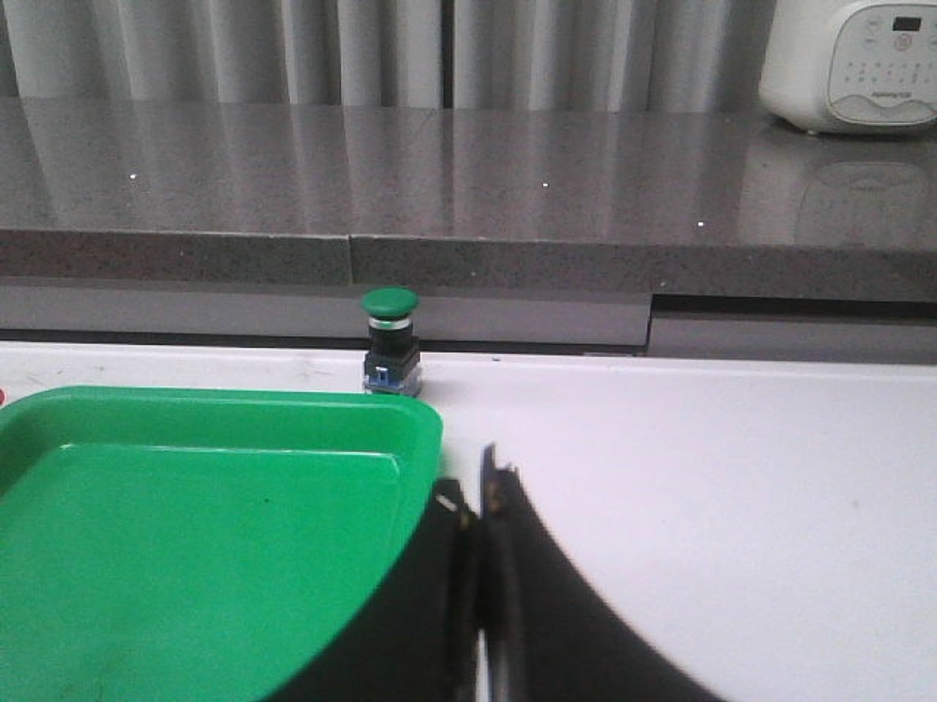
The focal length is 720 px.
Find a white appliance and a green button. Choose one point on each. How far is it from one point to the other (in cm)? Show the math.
White appliance: pixel (858, 57), depth: about 77.6 cm
Green button: pixel (391, 340), depth: about 46.6 cm
Gap in the image plane: about 55.5 cm
Depth gap = 77.6 - 46.6 = 31.0 cm
Straight-line distance = sqrt(gap in the image plane^2 + depth gap^2) = sqrt(55.5^2 + 31.0^2) = 63.6 cm
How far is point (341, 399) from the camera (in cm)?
43.6
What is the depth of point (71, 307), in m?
0.566
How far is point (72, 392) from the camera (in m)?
0.441
